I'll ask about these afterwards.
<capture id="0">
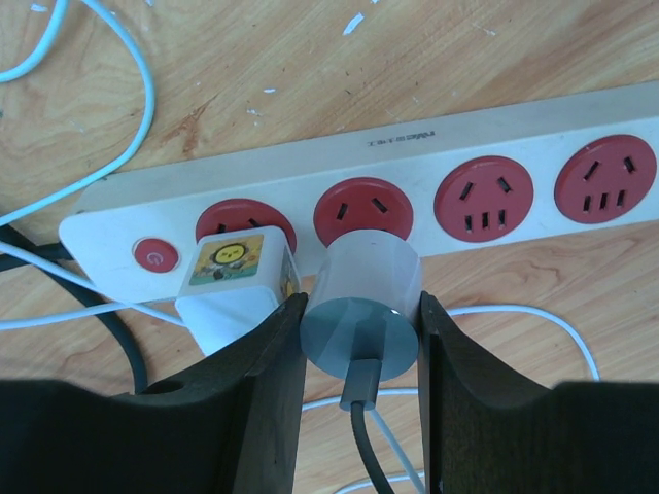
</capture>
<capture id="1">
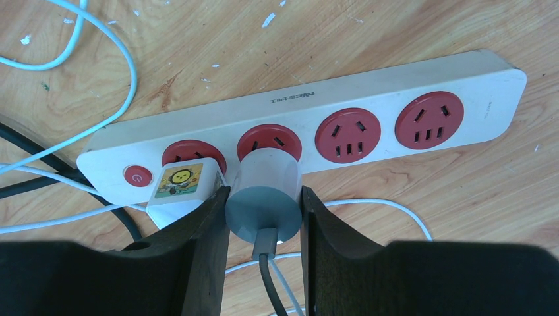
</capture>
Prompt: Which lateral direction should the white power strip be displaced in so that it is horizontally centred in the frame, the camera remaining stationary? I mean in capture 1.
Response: Left.

